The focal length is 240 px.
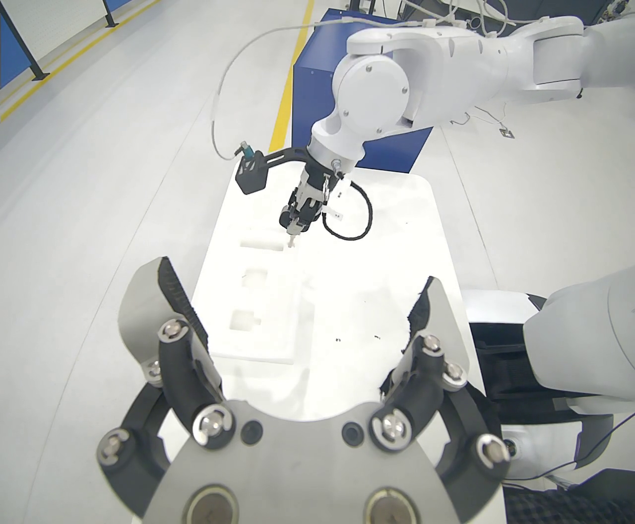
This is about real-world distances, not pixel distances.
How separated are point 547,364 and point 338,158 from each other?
1.783 ft

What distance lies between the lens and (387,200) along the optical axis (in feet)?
2.23

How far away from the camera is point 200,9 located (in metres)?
3.15

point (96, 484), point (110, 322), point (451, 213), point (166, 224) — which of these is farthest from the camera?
point (451, 213)

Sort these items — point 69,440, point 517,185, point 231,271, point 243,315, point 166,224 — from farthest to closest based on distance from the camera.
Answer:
point 517,185 → point 166,224 → point 69,440 → point 231,271 → point 243,315

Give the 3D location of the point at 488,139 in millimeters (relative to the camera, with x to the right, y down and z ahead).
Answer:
(1644, -1132, 2010)

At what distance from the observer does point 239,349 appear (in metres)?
0.42

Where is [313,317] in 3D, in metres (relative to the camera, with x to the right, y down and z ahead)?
(0.020, 0.105, 0.493)

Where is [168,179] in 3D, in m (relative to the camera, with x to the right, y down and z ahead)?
(-0.861, -0.553, 1.489)

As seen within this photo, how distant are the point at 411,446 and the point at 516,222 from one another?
6.863 feet

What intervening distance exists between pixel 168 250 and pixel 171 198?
38.4cm

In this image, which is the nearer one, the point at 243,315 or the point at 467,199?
the point at 243,315

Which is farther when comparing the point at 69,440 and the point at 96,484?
the point at 69,440

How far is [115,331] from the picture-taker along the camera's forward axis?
1025mm

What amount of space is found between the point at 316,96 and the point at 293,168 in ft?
0.66

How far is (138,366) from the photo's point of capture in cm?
96.3

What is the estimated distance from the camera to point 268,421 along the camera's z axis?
0.06 metres

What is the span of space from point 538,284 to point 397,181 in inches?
51.66

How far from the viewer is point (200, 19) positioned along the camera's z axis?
9.603ft

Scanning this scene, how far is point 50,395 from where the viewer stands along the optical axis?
0.88 m

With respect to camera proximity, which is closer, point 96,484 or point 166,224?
point 96,484

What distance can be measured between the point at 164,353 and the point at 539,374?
654 millimetres

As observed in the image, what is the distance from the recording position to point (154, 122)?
69.83 inches
